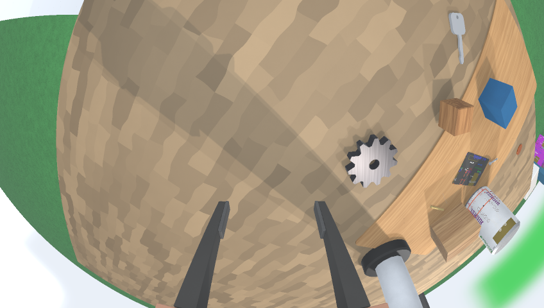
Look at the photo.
For the block near (455, 116) versus the card near (471, 170), the deeper object is the card.
The depth of the gear near (367, 156) is 18.3 cm.
Judging by eye, the cube near (492, 104) is 13.2 cm from the camera.
The can near (485, 216) has a depth from the camera of 18.8 cm.
A straight line from the cube near (492, 104) to pixel (278, 206) would be 29.4 cm long.
Pixel (136, 25) appears at a camera distance of 12.8 cm.
